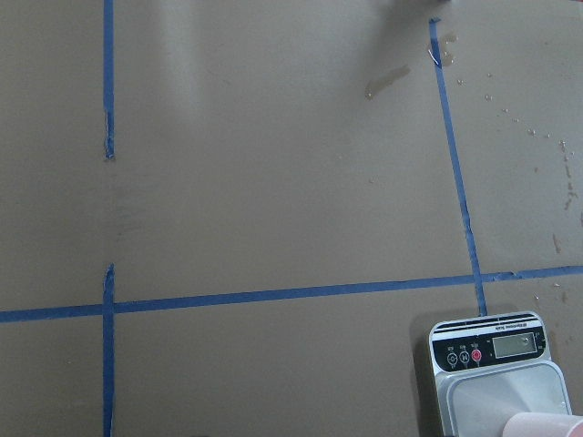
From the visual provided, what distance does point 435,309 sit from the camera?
18.66 inches

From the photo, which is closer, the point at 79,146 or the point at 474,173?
the point at 79,146

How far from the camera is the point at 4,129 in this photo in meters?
0.407

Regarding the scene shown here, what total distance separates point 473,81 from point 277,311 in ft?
1.298

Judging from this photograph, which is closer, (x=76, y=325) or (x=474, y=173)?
(x=76, y=325)

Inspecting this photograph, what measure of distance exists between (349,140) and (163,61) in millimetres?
224

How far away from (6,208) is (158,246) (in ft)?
0.461

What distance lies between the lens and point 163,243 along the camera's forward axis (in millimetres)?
419

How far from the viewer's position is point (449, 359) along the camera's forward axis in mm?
444

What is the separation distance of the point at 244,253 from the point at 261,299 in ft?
0.163

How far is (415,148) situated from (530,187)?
165mm

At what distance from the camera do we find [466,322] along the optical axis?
45.8 centimetres

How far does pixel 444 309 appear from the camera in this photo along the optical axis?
477 mm

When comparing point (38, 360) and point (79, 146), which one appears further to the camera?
point (79, 146)

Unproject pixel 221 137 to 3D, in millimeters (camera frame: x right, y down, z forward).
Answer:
(-76, -90, 458)

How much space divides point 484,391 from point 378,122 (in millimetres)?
316

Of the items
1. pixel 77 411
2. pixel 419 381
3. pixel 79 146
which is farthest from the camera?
pixel 419 381

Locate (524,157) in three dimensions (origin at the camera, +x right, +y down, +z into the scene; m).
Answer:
(0.303, -0.083, 0.551)

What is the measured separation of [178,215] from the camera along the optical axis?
429 millimetres

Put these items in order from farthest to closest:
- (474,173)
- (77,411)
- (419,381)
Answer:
(474,173)
(419,381)
(77,411)

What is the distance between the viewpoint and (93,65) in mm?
441

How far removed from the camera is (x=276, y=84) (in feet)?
1.601

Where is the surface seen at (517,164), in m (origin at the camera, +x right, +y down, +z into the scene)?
(0.291, -0.073, 0.546)
